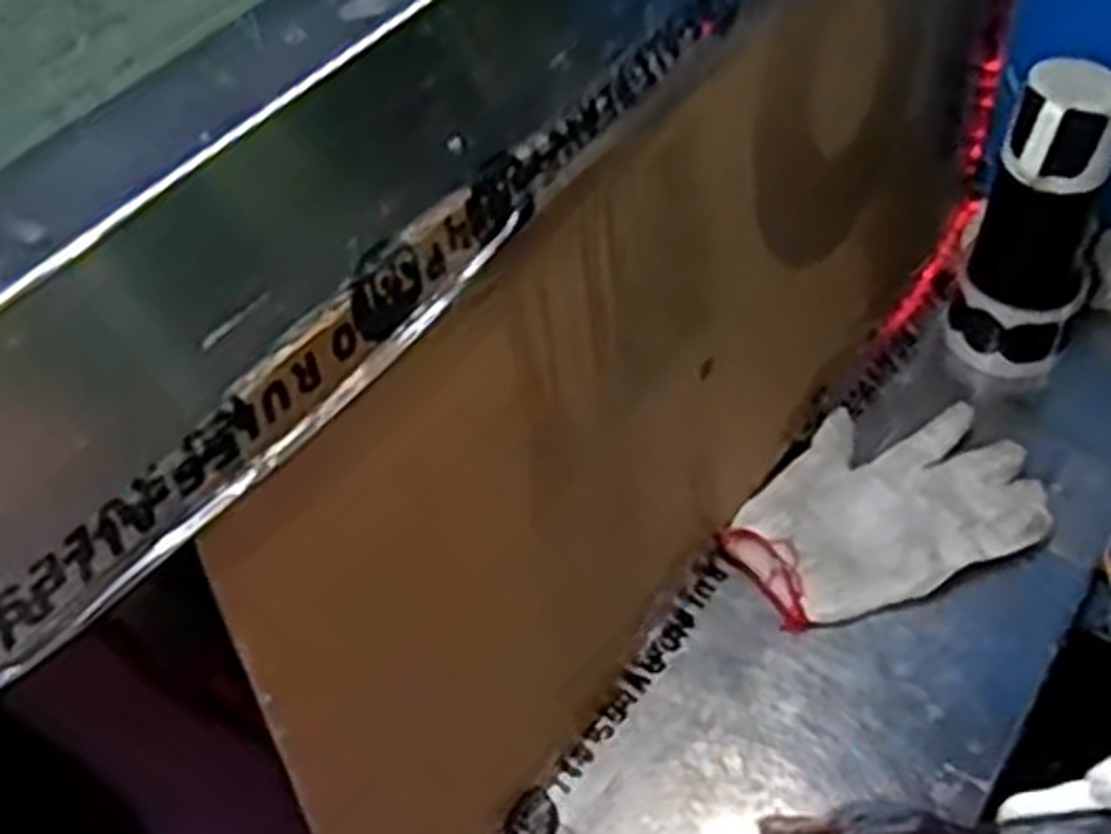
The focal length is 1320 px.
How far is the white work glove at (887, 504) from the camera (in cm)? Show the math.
Edges: (743, 569), (1018, 443)
True size ≈ 18.5 cm
Apparent size = √((1018 − 743)² + (569 − 443)²) = 302 px
Depth = focal length × true size / apparent size = 1320 × 18.5 / 302 = 80.9 cm
